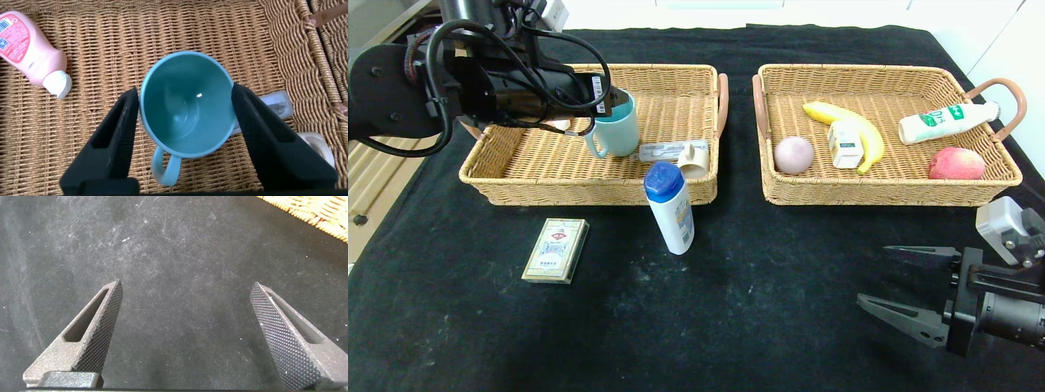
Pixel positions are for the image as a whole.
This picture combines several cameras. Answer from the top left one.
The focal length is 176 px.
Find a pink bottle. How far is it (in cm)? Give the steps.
Position in the image: (30, 51)
Opposite edges: (19, 70), (47, 39)
Size in the image = sqrt((47 - 19)^2 + (70 - 39)^2) = 42 px
True size: about 4.7 cm
Depth = focal length * true size / size in the image = 176 * 4.7 / 42 = 19.7 cm
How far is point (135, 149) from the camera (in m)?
0.218
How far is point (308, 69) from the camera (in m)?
0.213
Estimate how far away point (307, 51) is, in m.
0.212
